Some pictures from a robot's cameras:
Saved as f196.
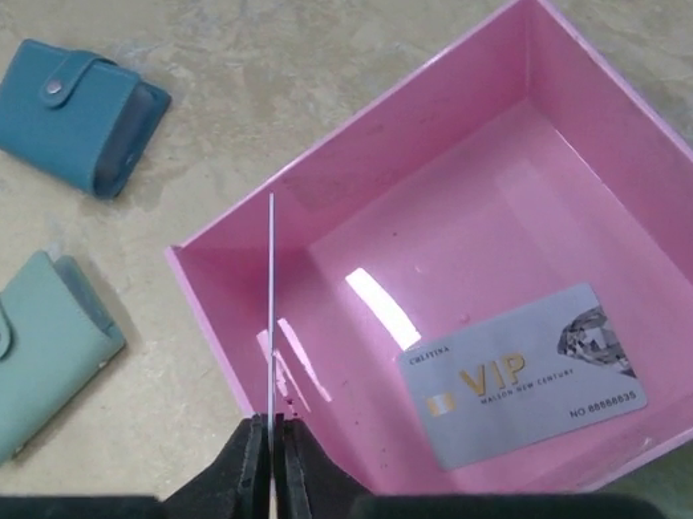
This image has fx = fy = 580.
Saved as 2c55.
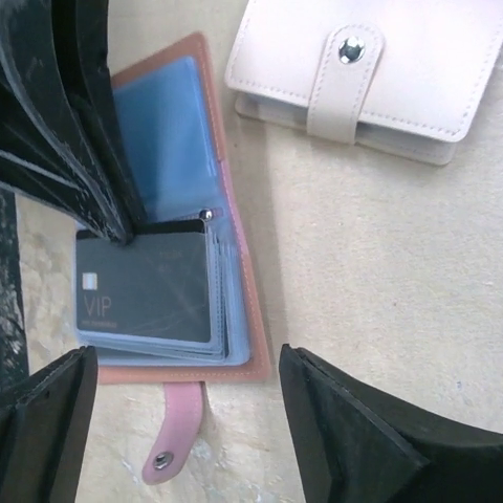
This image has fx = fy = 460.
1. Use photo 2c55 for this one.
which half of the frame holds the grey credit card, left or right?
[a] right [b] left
[b]
